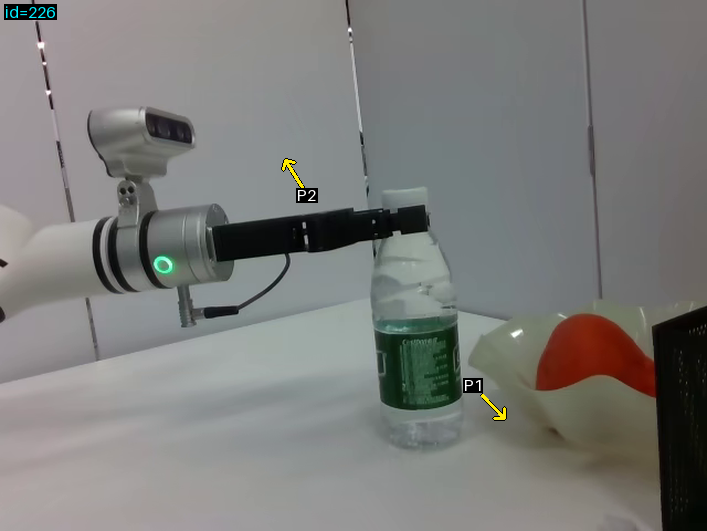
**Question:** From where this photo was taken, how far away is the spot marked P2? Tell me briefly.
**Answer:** Its depth is about 0.935 meters.

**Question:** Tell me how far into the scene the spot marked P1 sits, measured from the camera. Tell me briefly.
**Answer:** Depth: 0.508 meters.

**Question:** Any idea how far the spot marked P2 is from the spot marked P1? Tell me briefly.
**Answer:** roughly 0.545 meters

